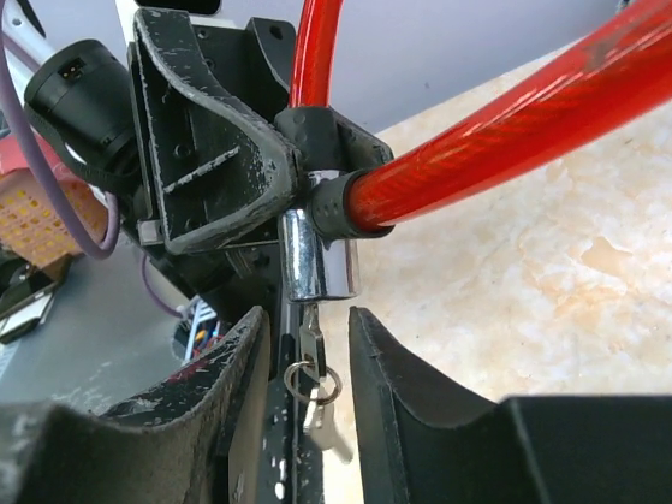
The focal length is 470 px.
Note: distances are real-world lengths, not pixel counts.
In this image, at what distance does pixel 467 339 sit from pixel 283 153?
27.9cm

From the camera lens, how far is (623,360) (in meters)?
0.30

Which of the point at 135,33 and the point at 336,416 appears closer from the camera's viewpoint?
the point at 135,33

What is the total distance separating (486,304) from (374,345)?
0.960ft

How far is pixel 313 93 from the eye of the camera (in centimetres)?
14.7

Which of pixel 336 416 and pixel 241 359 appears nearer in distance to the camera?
pixel 241 359

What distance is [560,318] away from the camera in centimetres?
34.0

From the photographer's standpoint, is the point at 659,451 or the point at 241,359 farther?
the point at 241,359

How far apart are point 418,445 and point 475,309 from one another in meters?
0.34

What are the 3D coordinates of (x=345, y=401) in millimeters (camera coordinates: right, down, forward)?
(8, 119, 376)

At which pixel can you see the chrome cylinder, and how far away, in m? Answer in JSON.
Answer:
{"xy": [315, 260], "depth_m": 0.137}

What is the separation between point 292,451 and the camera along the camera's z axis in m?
0.37

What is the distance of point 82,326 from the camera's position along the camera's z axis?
0.64m

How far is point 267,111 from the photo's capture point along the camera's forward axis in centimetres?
20.5

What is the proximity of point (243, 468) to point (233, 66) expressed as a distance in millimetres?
174

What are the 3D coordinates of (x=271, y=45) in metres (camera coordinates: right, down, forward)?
(-0.028, -0.091, 0.205)

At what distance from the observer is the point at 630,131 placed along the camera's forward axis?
0.43 metres

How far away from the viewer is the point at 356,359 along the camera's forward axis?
4.73 inches
